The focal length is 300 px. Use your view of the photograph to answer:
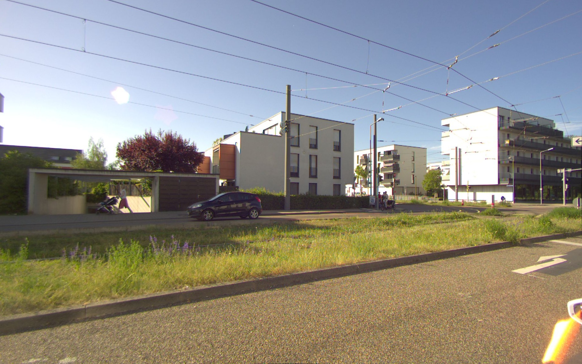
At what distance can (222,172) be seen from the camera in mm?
27302

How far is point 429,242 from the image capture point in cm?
729

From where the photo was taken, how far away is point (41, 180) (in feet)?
61.4

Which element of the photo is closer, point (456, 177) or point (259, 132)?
point (259, 132)

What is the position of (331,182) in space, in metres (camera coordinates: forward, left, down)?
(32.44, -4.18, -0.17)

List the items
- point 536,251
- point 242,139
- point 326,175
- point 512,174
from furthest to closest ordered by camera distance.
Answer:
point 512,174 > point 326,175 > point 242,139 > point 536,251

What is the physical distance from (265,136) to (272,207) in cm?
728

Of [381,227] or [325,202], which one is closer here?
[381,227]

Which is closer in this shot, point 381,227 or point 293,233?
point 293,233

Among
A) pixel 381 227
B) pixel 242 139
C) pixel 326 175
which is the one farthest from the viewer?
pixel 326 175

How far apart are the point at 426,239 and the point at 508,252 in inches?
69.0

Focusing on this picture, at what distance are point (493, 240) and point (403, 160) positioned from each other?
7333 cm

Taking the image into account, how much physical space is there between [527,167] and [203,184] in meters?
64.6

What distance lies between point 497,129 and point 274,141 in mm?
45694

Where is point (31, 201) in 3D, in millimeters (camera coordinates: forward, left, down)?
(17049, 14953, 948)

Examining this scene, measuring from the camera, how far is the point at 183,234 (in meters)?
9.61

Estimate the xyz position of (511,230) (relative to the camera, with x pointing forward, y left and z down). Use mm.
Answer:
(8747, -6391, 1302)

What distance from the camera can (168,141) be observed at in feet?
89.4

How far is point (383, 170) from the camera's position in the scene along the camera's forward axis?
3002 inches

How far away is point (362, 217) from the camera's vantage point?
50.6ft

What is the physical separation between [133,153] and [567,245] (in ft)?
98.7

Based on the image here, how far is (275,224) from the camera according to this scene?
40.9 feet

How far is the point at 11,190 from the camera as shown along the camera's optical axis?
17468mm
